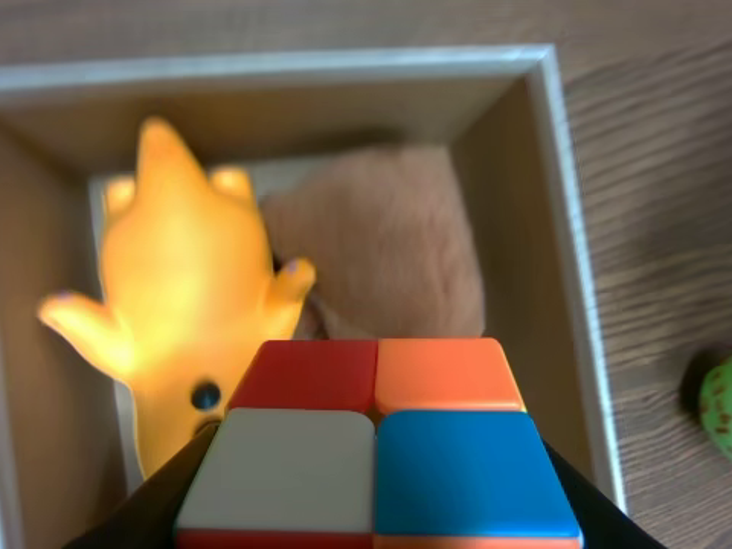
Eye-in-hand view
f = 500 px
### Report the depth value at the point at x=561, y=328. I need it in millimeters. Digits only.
179

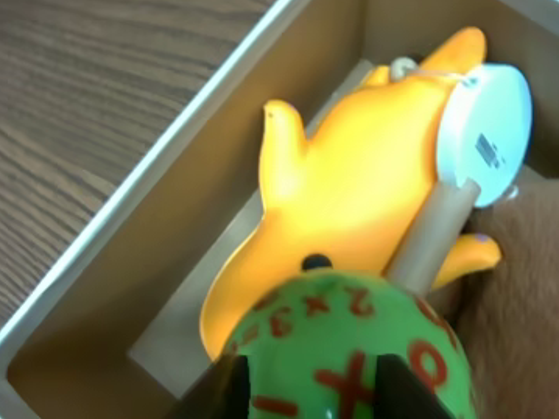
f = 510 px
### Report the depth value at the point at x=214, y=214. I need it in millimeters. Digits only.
214

